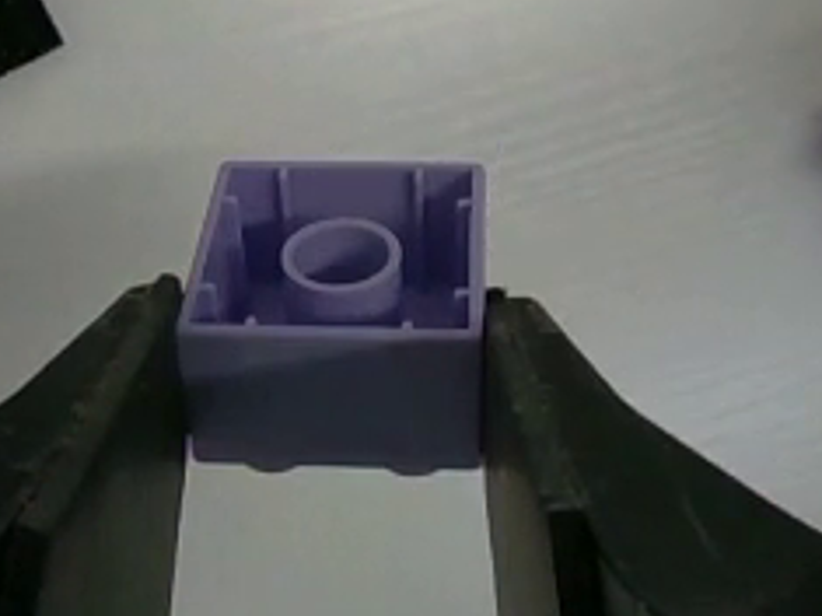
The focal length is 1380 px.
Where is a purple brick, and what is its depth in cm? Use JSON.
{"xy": [334, 309], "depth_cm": 14.4}
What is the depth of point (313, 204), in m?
0.161
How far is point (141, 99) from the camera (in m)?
0.261
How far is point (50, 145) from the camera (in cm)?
25.8
